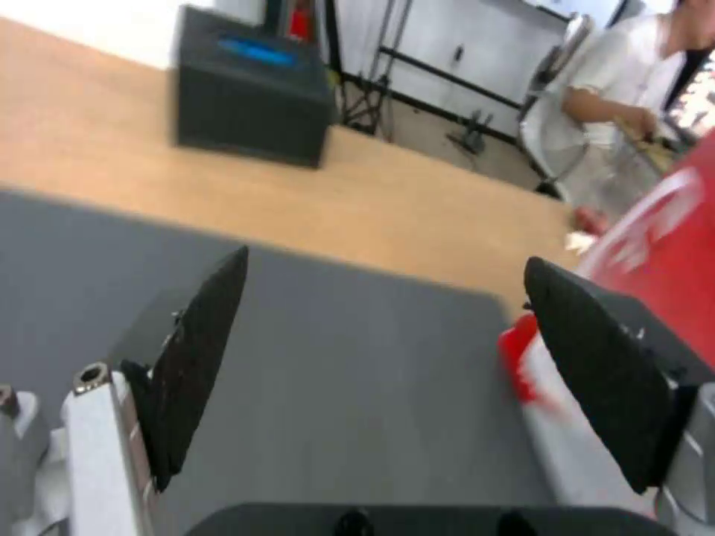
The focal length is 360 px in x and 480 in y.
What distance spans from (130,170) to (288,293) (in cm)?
22.3

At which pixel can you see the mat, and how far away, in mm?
(336, 386), 349 mm

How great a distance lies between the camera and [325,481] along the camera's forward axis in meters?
0.296

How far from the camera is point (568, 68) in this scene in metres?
1.847

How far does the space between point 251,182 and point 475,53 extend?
2.963 m

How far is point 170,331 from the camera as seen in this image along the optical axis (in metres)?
0.084

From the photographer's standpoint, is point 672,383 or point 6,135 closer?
point 672,383

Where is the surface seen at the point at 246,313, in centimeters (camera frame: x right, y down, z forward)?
(-11.1, 3.3, 36.2)

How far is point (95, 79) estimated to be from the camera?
0.505 m

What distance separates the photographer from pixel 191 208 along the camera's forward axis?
0.419m

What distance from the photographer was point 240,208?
1.462 ft

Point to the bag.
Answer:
(669, 245)

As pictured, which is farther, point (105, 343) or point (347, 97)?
point (347, 97)

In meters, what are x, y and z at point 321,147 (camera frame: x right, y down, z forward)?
(-0.052, -0.133, 0.523)

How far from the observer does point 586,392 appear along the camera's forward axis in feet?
0.310

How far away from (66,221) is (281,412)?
0.852 ft

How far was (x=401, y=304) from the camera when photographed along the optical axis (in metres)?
0.445

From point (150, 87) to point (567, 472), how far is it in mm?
652

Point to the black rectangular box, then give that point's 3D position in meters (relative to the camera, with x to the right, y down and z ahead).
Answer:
(253, 86), at (-0.129, -0.170, 0.445)

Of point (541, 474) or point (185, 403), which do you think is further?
point (541, 474)
